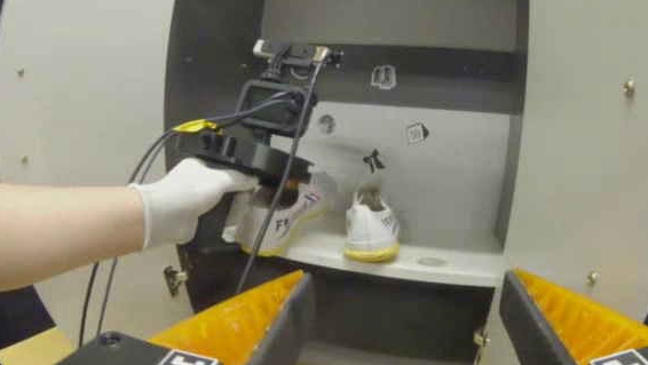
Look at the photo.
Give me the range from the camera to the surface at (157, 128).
I'd say 19.0in.
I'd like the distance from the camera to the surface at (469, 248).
About 19.9in.
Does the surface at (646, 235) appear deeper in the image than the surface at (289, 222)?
nope
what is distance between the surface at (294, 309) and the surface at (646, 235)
Best guess: 5.4in.
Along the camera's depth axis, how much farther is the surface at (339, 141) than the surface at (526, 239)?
The surface at (339, 141) sits 16.1in further back.
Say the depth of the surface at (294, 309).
That's 5.3in.
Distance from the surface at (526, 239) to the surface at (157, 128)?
Close to 18.9in.
